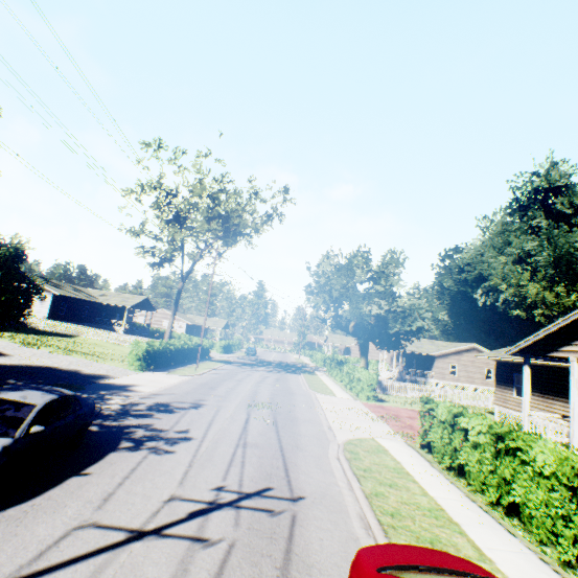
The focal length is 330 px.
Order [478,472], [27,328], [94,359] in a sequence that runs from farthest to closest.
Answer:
[27,328] > [94,359] > [478,472]

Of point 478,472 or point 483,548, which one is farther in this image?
point 478,472

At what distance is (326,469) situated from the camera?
10.2 metres

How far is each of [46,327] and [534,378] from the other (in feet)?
164

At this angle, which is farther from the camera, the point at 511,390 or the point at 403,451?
the point at 511,390

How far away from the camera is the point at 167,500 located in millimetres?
7220

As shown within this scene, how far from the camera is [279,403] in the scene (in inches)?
765

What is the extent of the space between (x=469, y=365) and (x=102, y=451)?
4858 cm

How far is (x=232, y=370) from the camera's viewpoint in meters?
33.8

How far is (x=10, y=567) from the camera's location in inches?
191

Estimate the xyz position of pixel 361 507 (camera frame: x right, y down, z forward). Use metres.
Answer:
(1.74, 5.27, 8.05)

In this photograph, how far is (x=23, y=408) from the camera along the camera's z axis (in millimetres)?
7487

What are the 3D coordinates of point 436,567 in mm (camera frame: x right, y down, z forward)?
(1870, 3528, 4222)

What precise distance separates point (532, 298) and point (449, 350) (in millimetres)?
13237

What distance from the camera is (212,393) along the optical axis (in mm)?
19982

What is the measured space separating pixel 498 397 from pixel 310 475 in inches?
806

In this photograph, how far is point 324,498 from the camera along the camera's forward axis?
326 inches

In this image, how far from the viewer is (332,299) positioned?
3189cm

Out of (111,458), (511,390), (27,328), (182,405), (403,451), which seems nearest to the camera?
(111,458)

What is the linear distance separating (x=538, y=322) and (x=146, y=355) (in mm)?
62931

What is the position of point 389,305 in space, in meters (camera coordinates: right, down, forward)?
(9.26, 1.60, 30.61)

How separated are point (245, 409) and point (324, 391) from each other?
1116 cm

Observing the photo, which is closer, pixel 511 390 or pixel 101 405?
pixel 101 405
